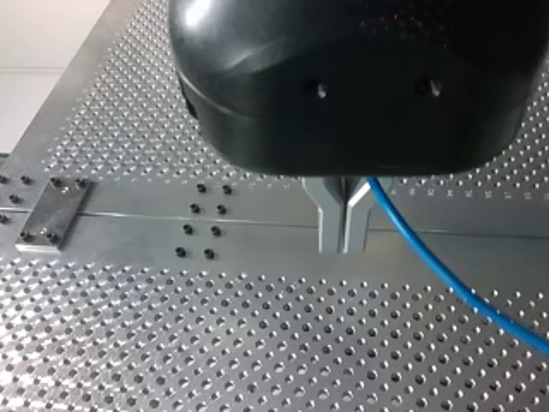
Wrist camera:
Operator: Which of the two, the point at (170, 258) or the point at (0, 146), is further from the camera?
Robot: The point at (0, 146)
Operator: Camera distance of the point at (64, 357) (centimetres)?
Robot: Approximately 47.6 centimetres
Operator: Depth of the point at (542, 122) from the viewer (centimetres)?
Robot: Approximately 61.6 centimetres
Operator: Looking at this photo, would you say the point at (489, 218) is nearer to the camera than the point at (60, 151)? Answer yes or no.
Robot: Yes
